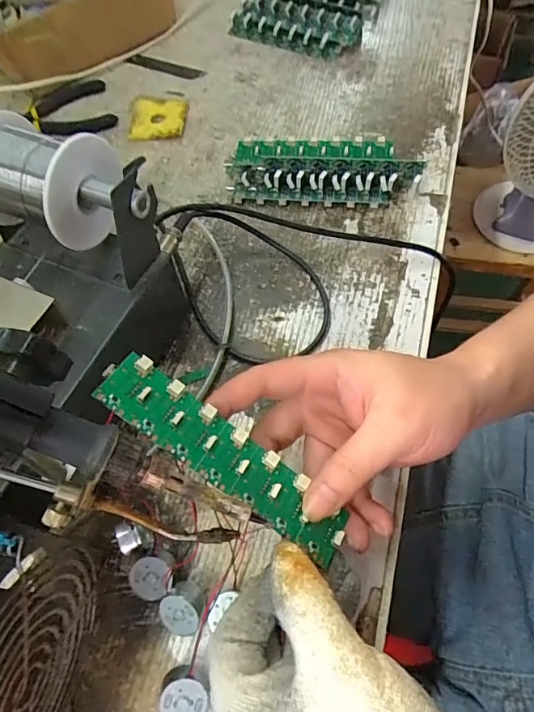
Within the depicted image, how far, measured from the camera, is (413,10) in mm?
523

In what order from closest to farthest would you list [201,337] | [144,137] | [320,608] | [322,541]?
[320,608] < [322,541] < [201,337] < [144,137]

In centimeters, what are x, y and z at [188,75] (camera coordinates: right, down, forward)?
(-8.5, -30.4, 50.0)

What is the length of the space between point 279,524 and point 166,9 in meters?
0.594

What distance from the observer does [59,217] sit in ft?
0.848

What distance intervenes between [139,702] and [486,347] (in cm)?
27.6

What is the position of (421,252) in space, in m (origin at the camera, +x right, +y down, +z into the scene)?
(0.122, -0.081, 0.365)

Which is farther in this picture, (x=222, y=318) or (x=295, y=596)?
(x=222, y=318)

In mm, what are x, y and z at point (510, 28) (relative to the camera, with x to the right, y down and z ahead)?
(657, -881, 1244)

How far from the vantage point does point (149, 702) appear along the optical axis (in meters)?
0.244

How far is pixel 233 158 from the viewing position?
0.415m

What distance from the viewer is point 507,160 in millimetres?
605

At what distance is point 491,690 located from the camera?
1.060 ft

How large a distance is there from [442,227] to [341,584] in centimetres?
29.2

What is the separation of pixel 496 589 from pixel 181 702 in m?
0.238

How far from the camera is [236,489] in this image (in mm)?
222

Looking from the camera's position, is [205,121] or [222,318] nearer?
[222,318]

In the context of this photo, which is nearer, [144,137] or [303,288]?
[303,288]

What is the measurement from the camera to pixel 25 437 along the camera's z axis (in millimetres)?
167

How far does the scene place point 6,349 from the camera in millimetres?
184

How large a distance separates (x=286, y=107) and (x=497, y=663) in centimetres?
50.9

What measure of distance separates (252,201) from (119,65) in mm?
261

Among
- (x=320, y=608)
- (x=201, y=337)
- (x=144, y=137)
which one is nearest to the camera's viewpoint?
(x=320, y=608)
